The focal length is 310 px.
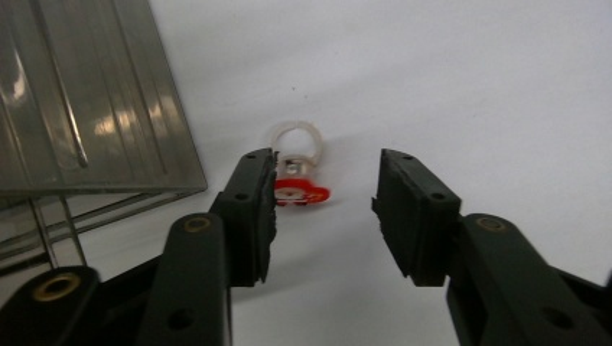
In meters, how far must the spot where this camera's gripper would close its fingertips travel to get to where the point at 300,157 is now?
0.021

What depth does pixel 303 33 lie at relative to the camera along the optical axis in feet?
0.417

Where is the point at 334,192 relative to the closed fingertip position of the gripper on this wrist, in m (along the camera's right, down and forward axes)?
(0.002, 0.000, 0.012)

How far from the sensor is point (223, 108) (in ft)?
0.418

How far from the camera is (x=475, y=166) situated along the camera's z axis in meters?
0.124

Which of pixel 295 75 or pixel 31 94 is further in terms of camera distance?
pixel 295 75

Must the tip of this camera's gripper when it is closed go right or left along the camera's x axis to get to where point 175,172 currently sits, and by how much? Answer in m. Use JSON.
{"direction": "left", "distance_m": 0.052}

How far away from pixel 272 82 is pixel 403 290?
0.098 meters

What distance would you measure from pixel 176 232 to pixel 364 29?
106 mm

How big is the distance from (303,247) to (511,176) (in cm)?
8.7

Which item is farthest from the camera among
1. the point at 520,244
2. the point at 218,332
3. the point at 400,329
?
the point at 400,329

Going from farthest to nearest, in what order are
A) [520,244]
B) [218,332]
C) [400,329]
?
[400,329], [520,244], [218,332]

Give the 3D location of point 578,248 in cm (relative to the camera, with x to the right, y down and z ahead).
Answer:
(10.7, 3.0, 12.2)

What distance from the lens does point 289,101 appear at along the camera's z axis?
0.416ft

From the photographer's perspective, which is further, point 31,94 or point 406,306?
point 406,306

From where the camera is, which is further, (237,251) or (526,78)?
(526,78)

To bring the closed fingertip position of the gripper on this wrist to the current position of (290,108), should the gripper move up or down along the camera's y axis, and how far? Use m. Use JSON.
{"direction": "up", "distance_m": 0.033}

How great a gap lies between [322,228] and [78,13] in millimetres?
101

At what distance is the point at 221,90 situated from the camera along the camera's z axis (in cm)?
12.8

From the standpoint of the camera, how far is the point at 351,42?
0.415 feet

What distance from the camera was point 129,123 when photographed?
83 millimetres

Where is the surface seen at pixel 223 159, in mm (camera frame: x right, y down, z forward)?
(-34, -6, 127)

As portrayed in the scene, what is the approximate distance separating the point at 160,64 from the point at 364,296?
12.1 centimetres

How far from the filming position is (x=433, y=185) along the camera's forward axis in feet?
0.259

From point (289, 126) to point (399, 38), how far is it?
0.057 meters

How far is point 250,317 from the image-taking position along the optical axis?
0.126 metres

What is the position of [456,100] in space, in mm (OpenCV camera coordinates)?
(60, -29, 125)
